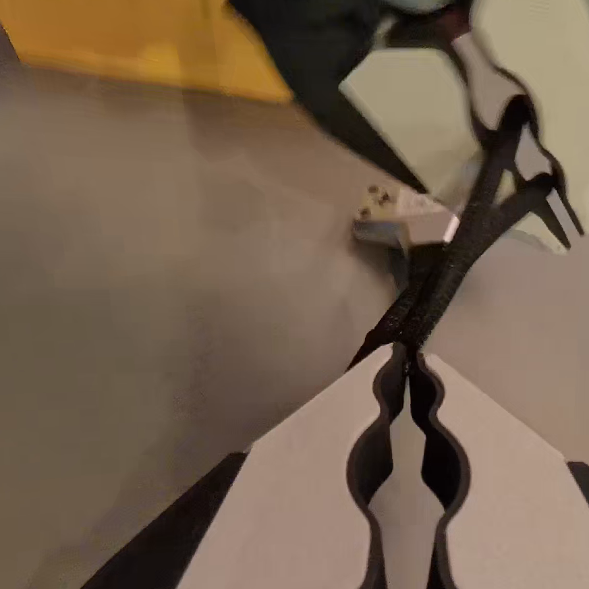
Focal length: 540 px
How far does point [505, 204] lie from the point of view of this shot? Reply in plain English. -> In camera coordinates, point [505, 204] has a depth of 170 mm.
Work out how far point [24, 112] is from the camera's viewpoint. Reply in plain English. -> Point [24, 112] sits 417 mm from the camera.
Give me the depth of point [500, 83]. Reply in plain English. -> The z-distance from the camera to point [500, 83] is 488 mm.
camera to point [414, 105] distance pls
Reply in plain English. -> The camera is separated from point [414, 105] by 164 mm.
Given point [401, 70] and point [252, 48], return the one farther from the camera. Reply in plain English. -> Ranking point [401, 70] and point [252, 48] by depth, the farther comes out as point [252, 48].
